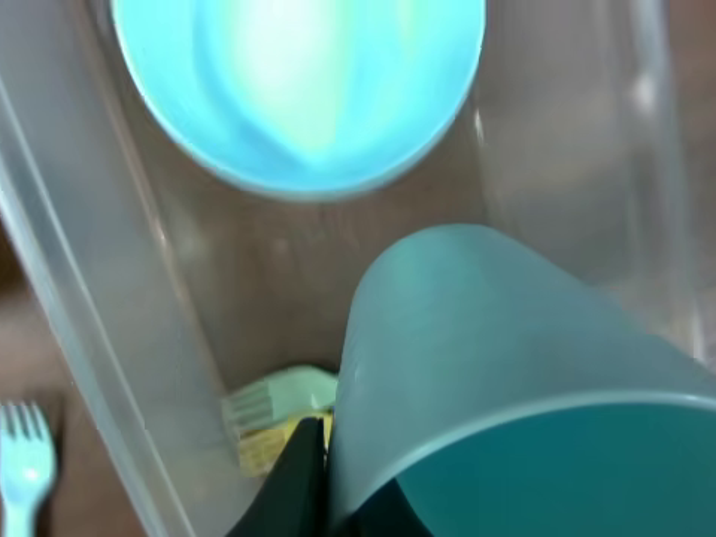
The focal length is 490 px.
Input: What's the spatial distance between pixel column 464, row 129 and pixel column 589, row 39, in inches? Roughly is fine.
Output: 3
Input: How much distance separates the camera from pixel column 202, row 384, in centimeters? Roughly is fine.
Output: 23
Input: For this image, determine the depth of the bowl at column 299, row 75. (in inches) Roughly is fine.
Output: 8
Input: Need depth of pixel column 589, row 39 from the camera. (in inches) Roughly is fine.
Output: 9
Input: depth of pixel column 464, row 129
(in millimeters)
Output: 236
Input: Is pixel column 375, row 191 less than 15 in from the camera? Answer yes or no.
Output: Yes
